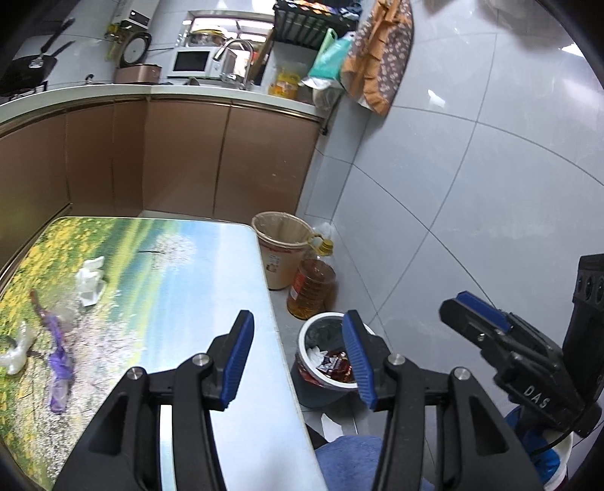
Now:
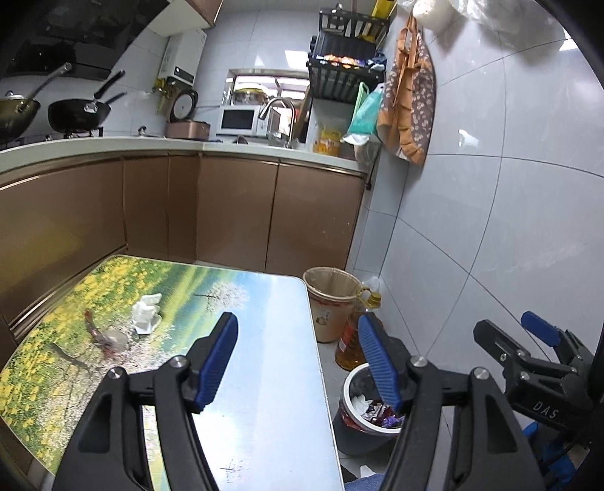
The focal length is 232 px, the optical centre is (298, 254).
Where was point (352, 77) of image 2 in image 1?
[320, 23]
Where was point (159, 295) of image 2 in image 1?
[102, 258]
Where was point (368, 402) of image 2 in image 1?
[323, 354]
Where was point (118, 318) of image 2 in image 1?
[64, 290]
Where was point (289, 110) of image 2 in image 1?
[247, 52]
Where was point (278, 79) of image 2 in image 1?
[239, 22]
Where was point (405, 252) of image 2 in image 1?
[360, 200]
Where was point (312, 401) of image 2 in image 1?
[270, 364]
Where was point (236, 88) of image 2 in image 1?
[193, 29]
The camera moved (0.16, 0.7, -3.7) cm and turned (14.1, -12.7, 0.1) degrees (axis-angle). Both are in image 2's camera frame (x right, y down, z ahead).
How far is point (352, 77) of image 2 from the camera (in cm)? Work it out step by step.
In image 1: (320, 23)
Lens distortion: too large to triangulate
Depth by eye ≈ 95.4 cm
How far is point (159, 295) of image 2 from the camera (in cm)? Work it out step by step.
In image 1: (102, 258)
Lens distortion: too large to triangulate
Depth by eye ≈ 37.0 cm
